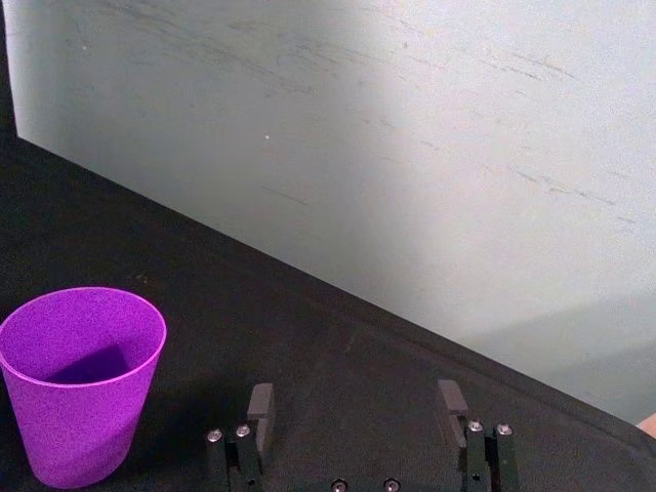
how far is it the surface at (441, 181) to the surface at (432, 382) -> roughly 15.3 in
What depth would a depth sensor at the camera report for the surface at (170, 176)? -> roughly 31.9 in
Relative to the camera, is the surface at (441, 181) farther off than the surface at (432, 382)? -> yes
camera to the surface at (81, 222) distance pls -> roughly 15.3 in
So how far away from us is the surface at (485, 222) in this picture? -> roughly 25.7 in
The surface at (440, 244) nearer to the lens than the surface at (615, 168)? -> no
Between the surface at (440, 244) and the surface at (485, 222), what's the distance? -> roughly 3.2 in
